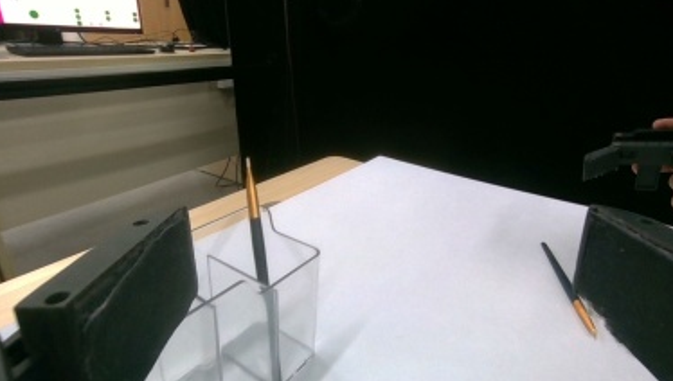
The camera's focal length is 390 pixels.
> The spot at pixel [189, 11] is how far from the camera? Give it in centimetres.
Close to 209.0 centimetres.
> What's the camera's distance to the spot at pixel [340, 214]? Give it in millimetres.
I'd estimate 489 millimetres.
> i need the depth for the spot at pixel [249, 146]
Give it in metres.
About 1.500 metres from the camera.
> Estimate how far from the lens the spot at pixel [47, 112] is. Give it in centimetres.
The depth is 127.2 centimetres.
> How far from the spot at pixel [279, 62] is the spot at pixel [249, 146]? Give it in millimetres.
It's about 340 millimetres.
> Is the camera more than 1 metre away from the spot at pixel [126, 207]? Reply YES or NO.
YES
